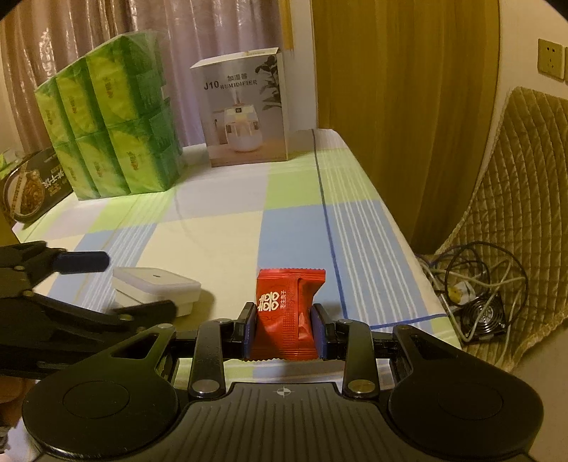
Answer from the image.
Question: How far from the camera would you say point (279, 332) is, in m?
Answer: 0.115 m.

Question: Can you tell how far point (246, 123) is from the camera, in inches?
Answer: 14.0 in.

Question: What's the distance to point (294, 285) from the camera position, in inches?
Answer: 5.0 in.

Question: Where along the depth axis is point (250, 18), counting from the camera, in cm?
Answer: 85.8 cm.

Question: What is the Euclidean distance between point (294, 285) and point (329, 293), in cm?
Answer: 9.4 cm.

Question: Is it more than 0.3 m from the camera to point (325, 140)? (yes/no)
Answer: Yes.

